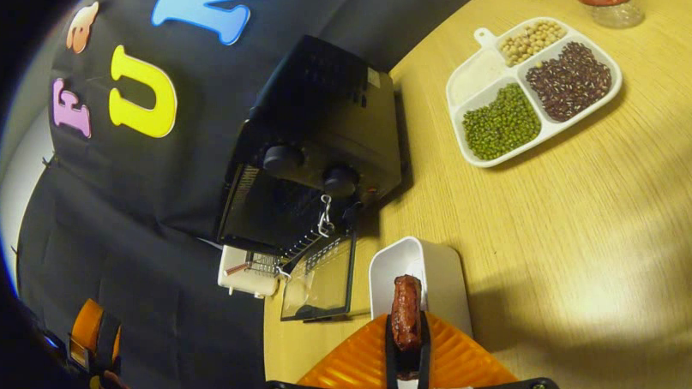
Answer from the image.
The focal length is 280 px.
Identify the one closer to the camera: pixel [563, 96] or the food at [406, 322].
The food at [406, 322]
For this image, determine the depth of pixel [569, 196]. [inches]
Approx. 5.1 inches
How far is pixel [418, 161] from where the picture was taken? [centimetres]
Approx. 30.0 centimetres
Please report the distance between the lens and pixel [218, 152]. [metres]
Approx. 0.725 metres
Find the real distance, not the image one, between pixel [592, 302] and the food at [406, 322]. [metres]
Approx. 0.110 metres
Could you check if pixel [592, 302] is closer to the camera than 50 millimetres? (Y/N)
N
